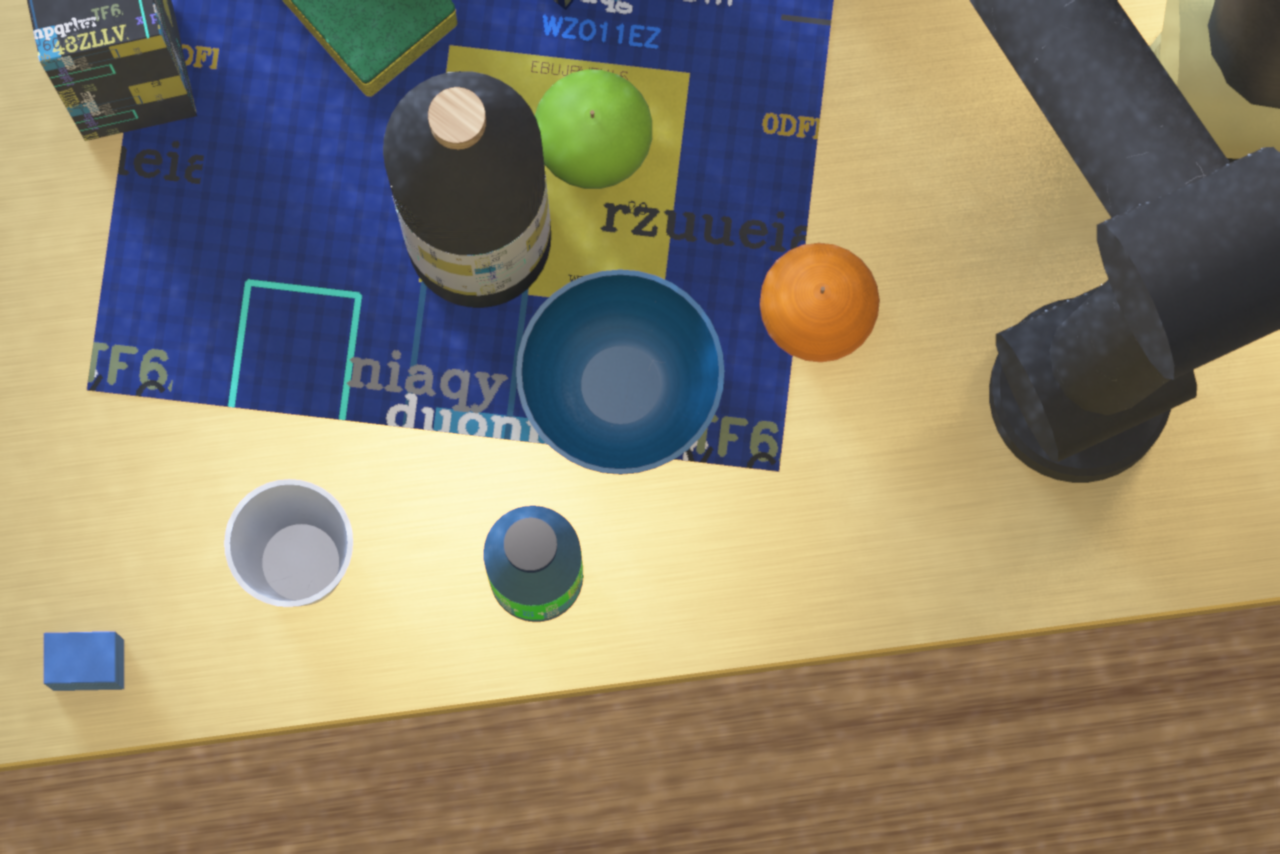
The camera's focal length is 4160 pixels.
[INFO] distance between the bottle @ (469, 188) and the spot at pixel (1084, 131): 0.4m
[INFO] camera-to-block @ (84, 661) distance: 2.4m
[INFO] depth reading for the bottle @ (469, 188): 2.3m
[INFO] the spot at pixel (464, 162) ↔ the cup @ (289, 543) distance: 0.3m
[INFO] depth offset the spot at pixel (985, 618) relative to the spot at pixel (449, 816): -0.7m
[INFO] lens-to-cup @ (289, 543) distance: 2.5m
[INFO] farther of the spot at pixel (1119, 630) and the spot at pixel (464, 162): the spot at pixel (1119, 630)
